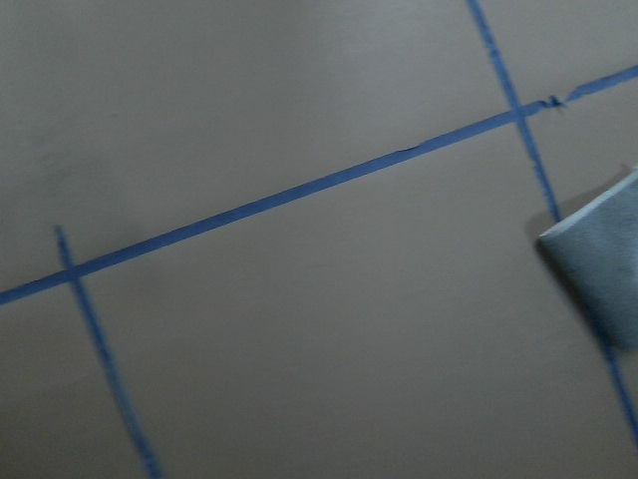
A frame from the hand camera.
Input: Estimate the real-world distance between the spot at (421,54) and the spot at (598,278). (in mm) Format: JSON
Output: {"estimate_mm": 246}
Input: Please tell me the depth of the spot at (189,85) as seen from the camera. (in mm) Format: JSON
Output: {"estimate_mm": 386}
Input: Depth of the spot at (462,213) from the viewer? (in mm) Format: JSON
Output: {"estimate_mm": 397}
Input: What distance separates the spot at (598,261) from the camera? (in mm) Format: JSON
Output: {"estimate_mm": 400}
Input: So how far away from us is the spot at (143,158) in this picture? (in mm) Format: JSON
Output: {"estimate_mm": 382}
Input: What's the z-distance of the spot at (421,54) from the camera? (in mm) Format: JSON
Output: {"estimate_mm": 399}
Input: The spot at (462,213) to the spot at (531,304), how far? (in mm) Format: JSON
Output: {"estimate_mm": 98}
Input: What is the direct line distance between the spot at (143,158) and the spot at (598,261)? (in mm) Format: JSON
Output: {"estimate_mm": 396}
